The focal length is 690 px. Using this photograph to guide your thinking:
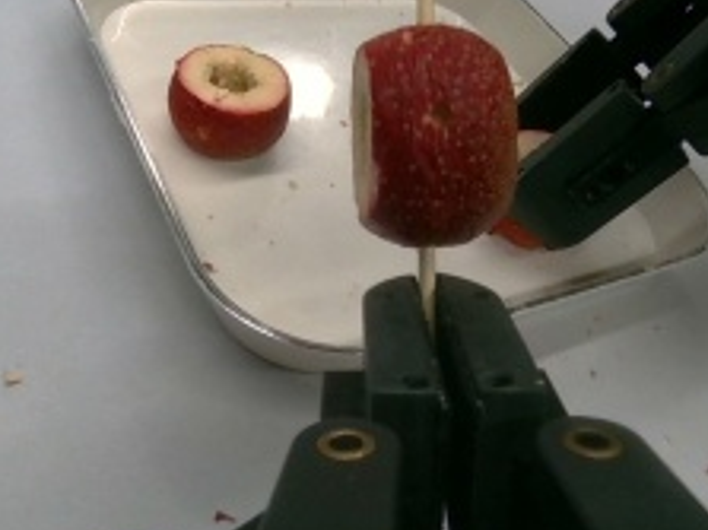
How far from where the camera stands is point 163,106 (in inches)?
7.12

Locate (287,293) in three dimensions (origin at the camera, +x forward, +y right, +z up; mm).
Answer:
(152, -15, -6)

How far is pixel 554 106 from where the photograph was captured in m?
0.191

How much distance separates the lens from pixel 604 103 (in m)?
0.147

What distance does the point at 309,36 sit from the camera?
22.1 centimetres

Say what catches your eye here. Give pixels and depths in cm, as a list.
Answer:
- strawberry chunk (436, 134): 7.9 cm
- hollow-cored strawberry slice (227, 99): 16.0 cm

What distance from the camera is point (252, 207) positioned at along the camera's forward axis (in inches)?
6.53

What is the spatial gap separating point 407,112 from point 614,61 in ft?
0.410

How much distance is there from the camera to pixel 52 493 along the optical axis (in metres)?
0.114

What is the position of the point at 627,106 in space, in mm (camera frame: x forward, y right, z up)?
(145, 57, 33)

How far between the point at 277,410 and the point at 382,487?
0.250 ft

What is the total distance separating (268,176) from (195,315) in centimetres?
4.6

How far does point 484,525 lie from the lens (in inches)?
2.89

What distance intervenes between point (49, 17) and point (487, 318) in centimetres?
16.8

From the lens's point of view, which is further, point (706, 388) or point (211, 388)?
point (706, 388)

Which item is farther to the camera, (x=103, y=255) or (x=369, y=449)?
(x=103, y=255)

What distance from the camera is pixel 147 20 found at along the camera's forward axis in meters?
0.204

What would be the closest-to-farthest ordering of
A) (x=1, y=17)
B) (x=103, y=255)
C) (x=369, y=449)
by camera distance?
(x=369, y=449) < (x=103, y=255) < (x=1, y=17)
